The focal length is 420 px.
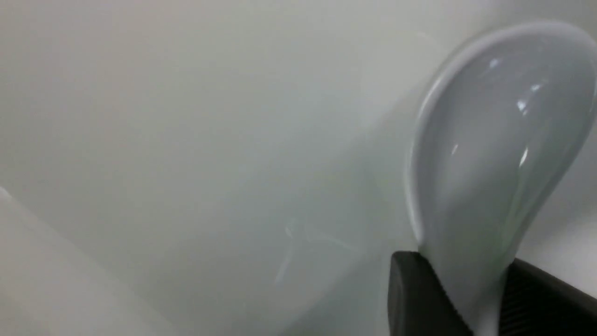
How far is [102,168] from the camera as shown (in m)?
0.124

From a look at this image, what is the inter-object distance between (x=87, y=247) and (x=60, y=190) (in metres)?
0.020

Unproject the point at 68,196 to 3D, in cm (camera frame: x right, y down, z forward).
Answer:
(-7.0, 0.7, 12.7)

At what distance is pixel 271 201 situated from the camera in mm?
129

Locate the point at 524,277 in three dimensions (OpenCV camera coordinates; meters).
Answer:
(0.053, 0.025, 0.100)

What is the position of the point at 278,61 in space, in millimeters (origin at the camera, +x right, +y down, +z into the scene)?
(-6, -31, 117)

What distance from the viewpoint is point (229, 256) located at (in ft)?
0.445

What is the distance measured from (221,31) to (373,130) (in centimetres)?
4.9

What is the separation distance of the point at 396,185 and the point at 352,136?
0.73 inches

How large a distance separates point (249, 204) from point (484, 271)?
0.070 m

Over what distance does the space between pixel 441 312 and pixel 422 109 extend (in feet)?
0.178

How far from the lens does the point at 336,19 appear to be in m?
0.113

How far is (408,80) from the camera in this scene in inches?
4.43

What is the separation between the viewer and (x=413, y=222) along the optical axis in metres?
0.121

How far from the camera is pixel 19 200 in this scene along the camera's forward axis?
12.7 centimetres

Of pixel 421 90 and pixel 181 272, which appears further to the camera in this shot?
pixel 181 272

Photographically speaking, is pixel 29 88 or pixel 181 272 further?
pixel 181 272

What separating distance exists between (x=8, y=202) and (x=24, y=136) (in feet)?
0.075

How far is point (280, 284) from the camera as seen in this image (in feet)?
0.443

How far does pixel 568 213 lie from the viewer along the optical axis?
0.125 m

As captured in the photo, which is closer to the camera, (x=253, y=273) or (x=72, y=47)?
(x=72, y=47)
